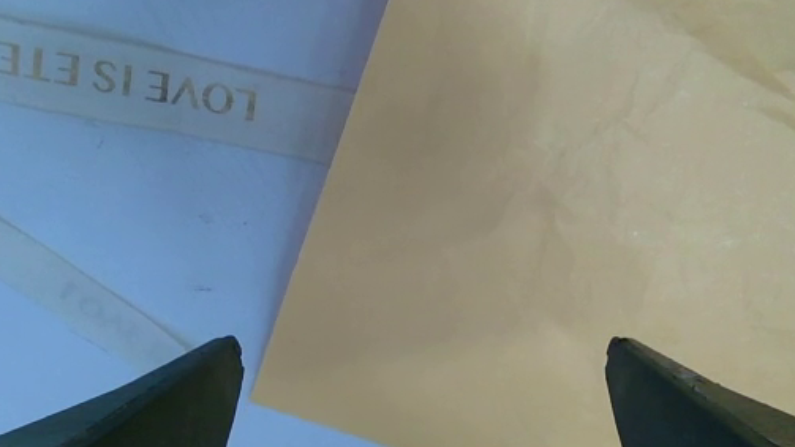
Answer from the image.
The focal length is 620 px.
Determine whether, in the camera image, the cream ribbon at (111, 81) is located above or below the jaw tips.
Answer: Above
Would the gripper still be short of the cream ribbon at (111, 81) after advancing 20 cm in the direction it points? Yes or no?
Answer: No
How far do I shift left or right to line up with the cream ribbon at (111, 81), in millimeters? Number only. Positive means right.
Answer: -98
